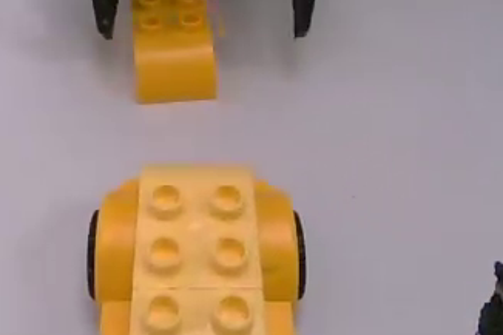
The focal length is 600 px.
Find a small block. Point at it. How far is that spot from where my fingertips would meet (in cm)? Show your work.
Where the fingertips would meet: pixel (186, 310), depth: about 9.5 cm
Small block: pixel (175, 71), depth: about 23.9 cm
Forward = object depth - fingertip depth = 23.9 - 9.5 = 14.4 cm
Right of the fingertips: about -0.4 cm
Down from the fingertips: about -4.3 cm
Total distance = sqrt(forward^2 + right^2 + down^2) = sqrt(14.4^2 + (-0.4)^2 + (-4.3)^2) = 15.0 cm
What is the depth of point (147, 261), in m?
0.150
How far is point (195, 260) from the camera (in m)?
0.152
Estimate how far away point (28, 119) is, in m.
0.240
